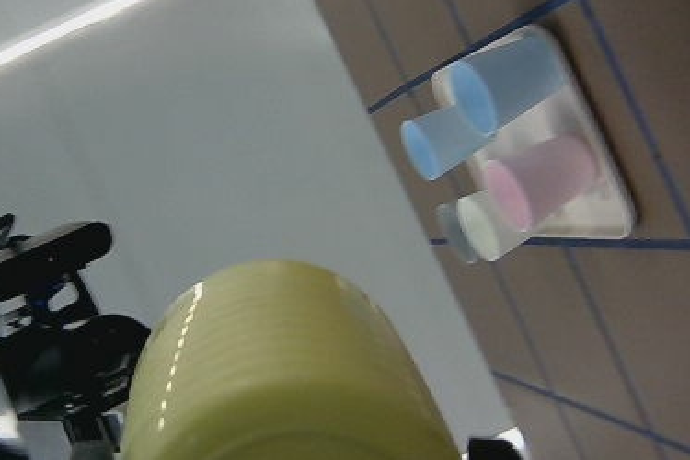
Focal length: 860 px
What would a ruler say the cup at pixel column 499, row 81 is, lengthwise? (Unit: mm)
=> approximately 96 millimeters
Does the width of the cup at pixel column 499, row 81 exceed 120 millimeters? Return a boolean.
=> false
